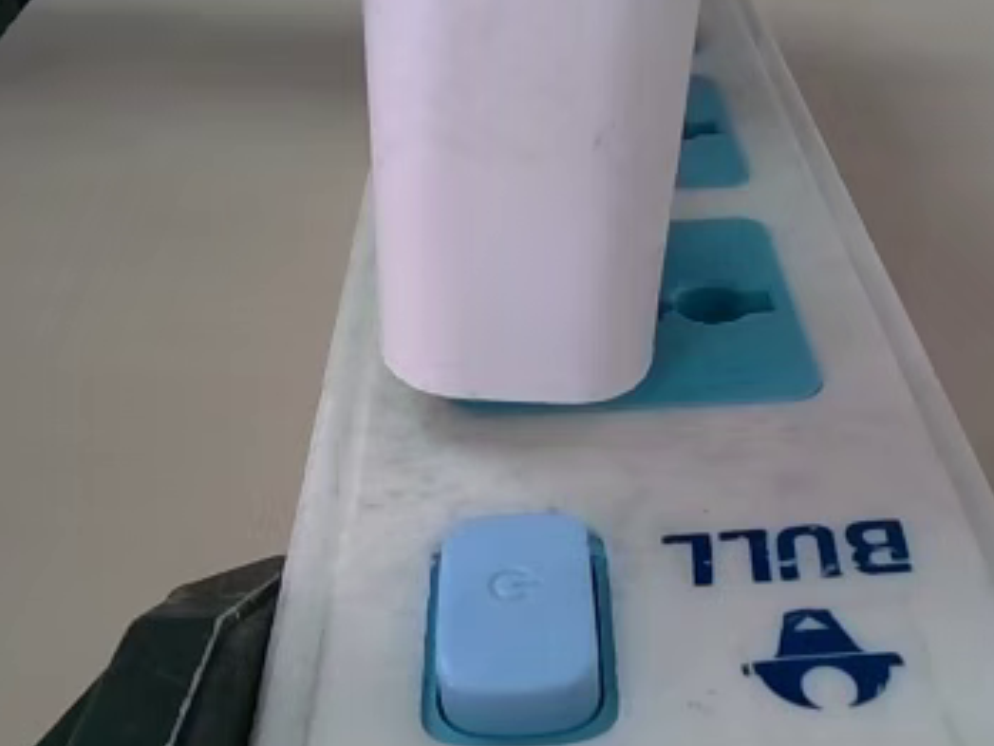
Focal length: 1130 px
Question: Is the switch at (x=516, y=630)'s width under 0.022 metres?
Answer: yes

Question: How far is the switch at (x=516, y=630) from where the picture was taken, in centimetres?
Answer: ~7 centimetres

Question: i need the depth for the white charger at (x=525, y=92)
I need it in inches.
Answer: ~3 inches

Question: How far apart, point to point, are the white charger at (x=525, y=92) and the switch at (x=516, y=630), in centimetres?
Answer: ~4 centimetres

